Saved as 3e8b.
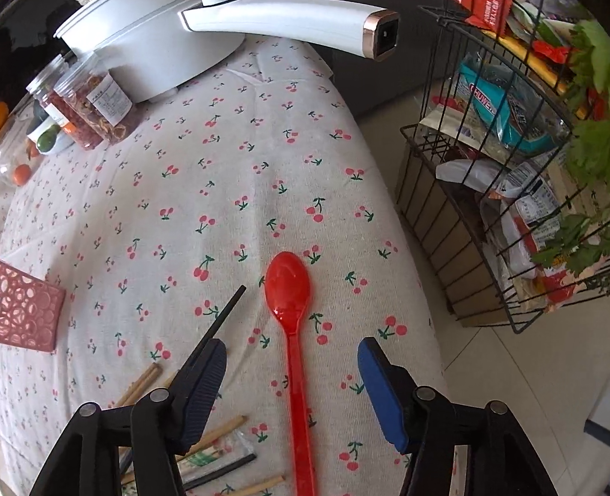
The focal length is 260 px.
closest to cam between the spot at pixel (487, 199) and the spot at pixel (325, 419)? spot at pixel (325, 419)
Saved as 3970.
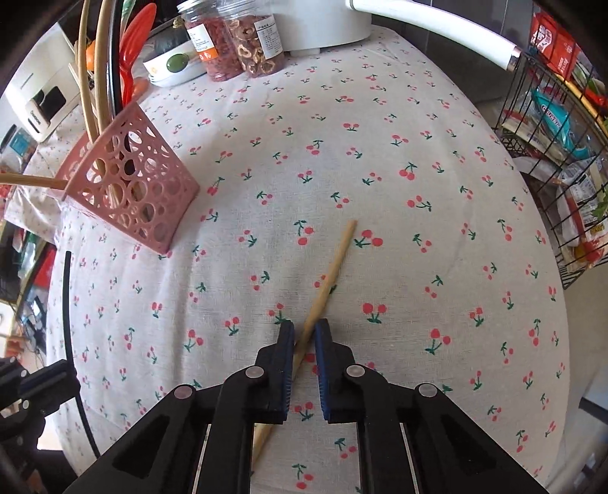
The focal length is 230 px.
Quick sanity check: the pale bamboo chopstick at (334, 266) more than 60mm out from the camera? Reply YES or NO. YES.
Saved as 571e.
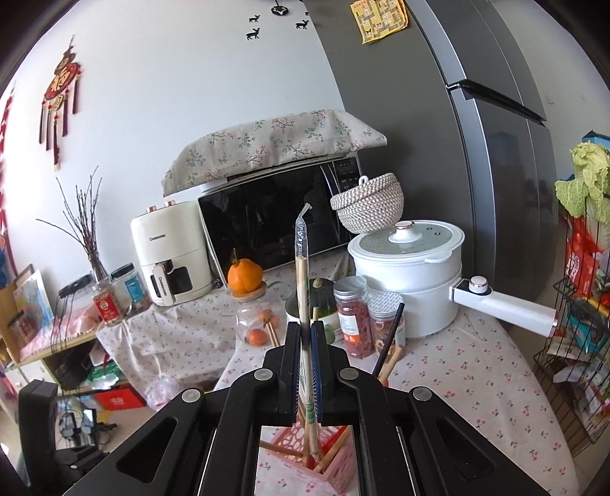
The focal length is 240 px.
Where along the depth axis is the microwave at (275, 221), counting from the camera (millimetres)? 601
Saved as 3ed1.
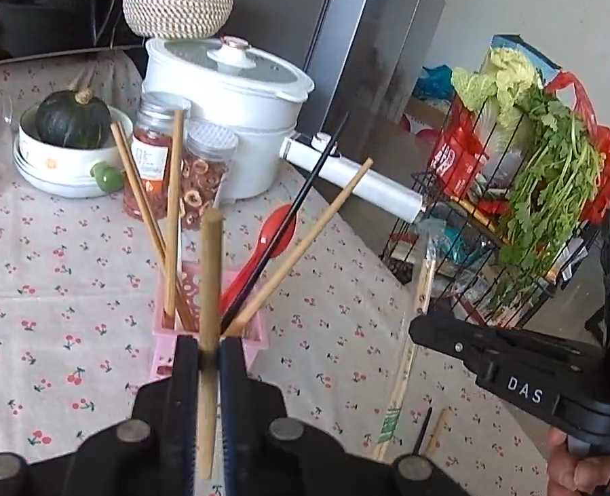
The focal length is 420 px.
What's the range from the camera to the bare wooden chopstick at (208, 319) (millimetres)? 125
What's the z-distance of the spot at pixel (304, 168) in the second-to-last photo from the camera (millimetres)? 575
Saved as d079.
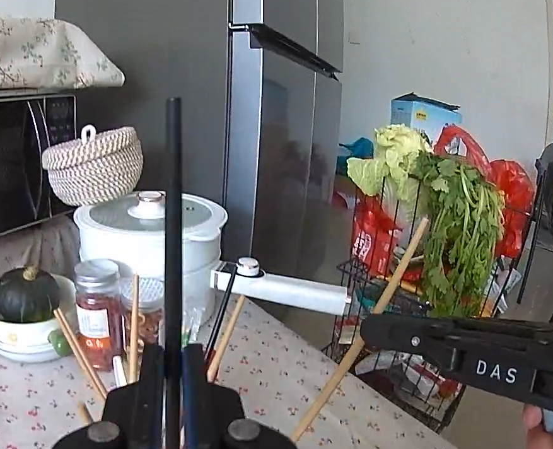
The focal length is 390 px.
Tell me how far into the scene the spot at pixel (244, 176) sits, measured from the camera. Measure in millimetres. 777
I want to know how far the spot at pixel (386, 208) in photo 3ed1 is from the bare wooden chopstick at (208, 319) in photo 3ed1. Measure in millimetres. 463
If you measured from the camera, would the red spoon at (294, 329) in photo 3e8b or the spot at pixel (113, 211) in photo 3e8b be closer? red spoon at (294, 329) in photo 3e8b
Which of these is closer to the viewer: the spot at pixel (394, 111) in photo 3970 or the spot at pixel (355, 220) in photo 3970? spot at pixel (355, 220) in photo 3970
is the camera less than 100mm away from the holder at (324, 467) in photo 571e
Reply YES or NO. NO.
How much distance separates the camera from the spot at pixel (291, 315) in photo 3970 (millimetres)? 132
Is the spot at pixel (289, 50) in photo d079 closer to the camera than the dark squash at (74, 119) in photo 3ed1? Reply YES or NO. NO.
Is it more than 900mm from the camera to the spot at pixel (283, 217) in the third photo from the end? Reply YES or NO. NO.
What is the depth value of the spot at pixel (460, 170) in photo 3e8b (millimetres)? 254
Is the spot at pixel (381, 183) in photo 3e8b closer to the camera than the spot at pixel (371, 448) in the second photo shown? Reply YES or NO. NO.
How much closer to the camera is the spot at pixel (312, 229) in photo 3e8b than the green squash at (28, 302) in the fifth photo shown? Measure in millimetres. 263
